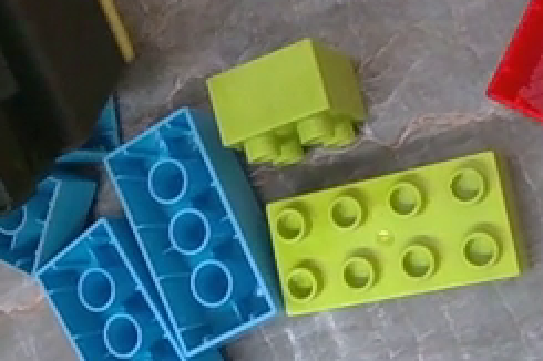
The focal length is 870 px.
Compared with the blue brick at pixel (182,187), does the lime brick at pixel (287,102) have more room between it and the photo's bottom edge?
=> yes
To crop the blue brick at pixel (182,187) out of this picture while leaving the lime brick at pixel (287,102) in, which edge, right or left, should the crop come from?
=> left
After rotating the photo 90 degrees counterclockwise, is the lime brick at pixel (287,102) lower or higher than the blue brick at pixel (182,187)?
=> higher
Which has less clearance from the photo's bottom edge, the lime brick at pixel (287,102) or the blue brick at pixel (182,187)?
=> the blue brick
